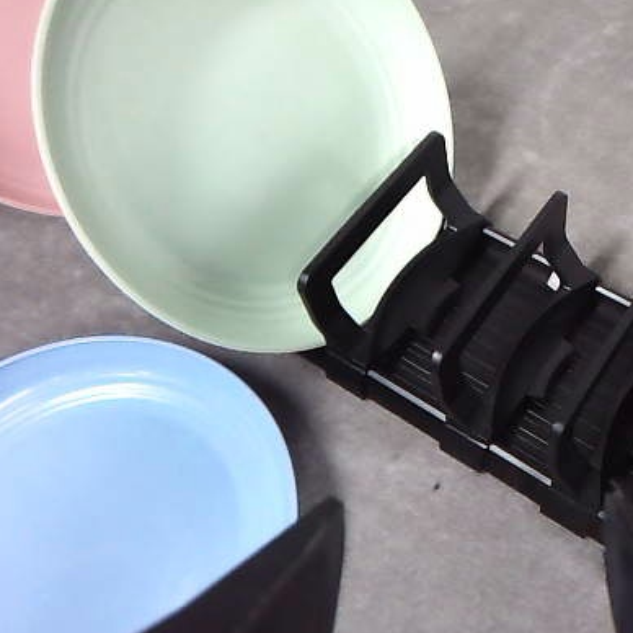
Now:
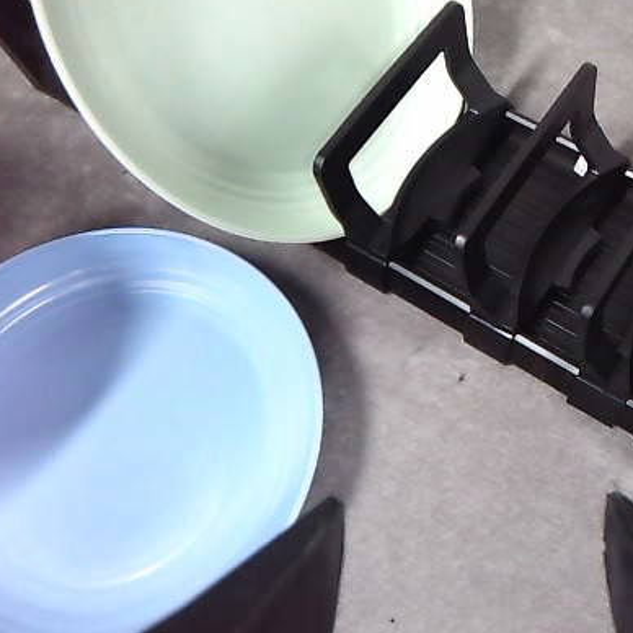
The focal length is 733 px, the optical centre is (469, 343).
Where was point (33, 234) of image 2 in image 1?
[20, 338]
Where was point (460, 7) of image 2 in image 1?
[441, 136]
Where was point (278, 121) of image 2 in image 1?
[265, 236]
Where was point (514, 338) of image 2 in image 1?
[489, 448]
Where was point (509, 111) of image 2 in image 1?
[487, 228]
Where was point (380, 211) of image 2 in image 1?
[361, 321]
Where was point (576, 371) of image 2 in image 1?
[549, 482]
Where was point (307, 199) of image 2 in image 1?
[289, 310]
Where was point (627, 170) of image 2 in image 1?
[598, 286]
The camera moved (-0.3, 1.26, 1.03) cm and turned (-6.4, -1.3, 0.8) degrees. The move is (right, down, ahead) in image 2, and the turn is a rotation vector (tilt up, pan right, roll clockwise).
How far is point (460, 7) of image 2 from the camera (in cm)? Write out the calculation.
Same point in image 1: (441, 136)
Lens distortion: small
With the camera's turn undone = (441, 136) rotated by (6.4, 1.3, -0.8) degrees = (453, 45)
Disparity in y = 45 − 7 = 38 px
Pixels from centre = 45 − 343 = -298 px
Depth = (focal length × move down − pixels from centre × move ahead) ÷ disparity = (733 × 1.26 − (-298) × 1.03) ÷ 38 = (923.58 − (-306.94)) ÷ 38 = 1230.52 ÷ 38 = 32.4 cm
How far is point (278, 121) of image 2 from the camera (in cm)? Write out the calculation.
Same point in image 1: (265, 236)
Lens distortion: small
With the camera's turn undone = (265, 236) rotated by (6.4, 1.3, -0.8) degrees = (276, 154)
Disparity in y = 154 − 121 = 33 px
Pixels from centre = 154 − 343 = -189 px
Depth = (focal length × move down − pixels from centre × move ahead) ÷ disparity = (733 × 1.26 − (-189) × 1.03) ÷ 33 = (923.58 − (-194.67)) ÷ 33 = 1118.25 ÷ 33 = 33.9 cm
